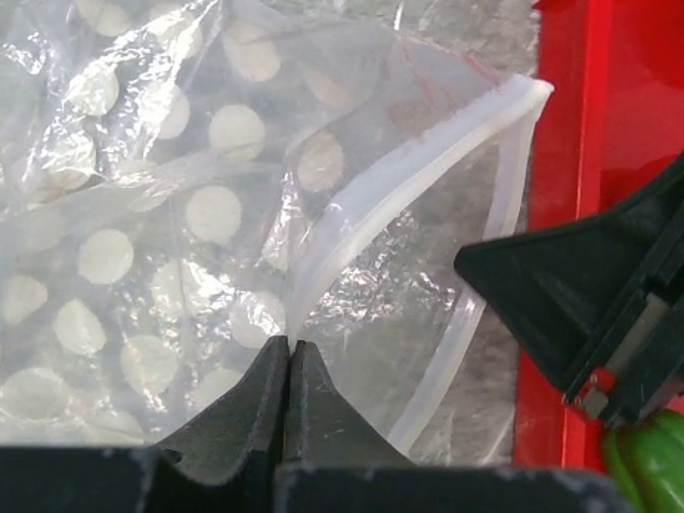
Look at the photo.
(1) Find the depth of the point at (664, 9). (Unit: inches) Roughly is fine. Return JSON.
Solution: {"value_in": 16}
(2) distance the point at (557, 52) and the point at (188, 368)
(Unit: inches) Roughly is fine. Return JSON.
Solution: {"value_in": 11}
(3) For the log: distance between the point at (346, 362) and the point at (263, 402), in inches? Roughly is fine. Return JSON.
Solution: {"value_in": 10}
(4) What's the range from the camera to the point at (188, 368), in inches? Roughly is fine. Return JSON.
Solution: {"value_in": 12}
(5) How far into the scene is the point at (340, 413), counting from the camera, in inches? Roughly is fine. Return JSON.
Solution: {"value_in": 4}
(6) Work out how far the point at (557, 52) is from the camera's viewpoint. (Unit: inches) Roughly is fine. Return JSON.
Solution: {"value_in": 14}
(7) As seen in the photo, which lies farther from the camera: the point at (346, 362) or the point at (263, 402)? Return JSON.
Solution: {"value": "point at (346, 362)"}
